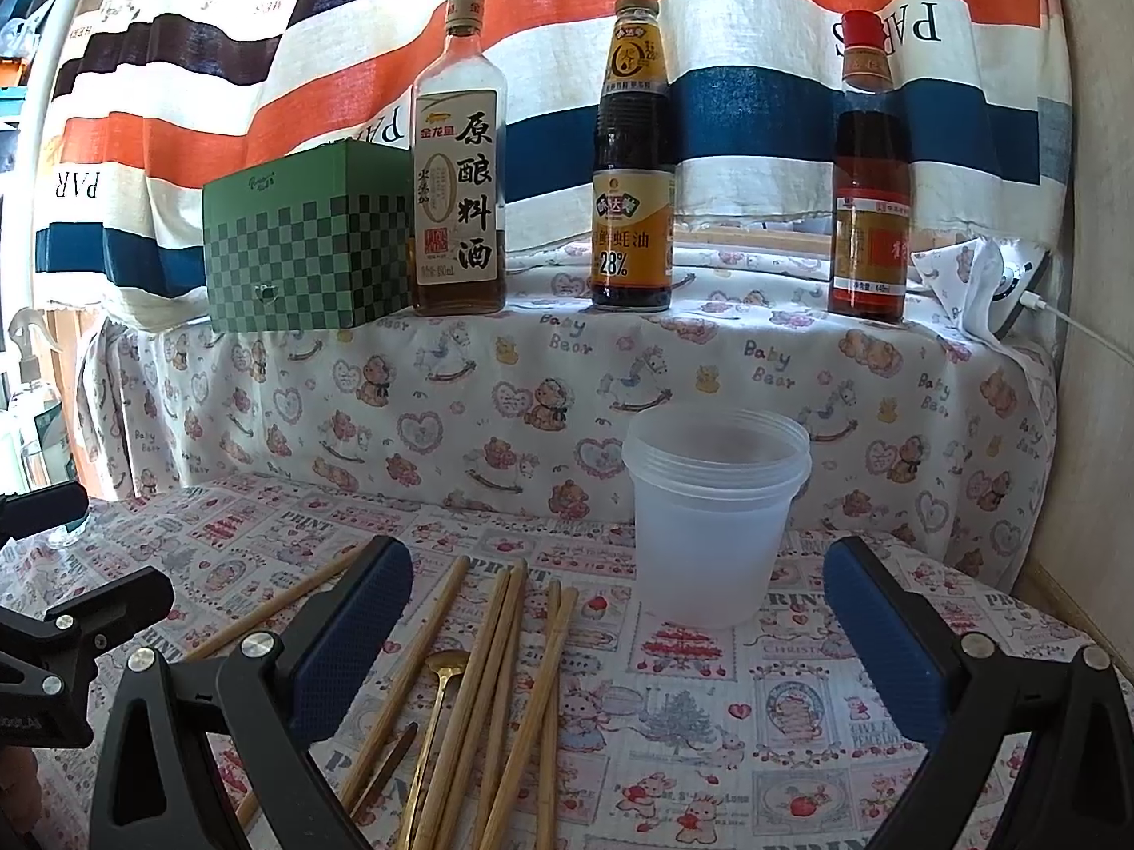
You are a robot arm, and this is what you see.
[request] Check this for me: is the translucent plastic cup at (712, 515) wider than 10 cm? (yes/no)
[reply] No.
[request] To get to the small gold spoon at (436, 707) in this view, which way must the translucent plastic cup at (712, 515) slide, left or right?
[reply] left
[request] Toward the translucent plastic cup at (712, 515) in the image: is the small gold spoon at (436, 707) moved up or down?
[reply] up
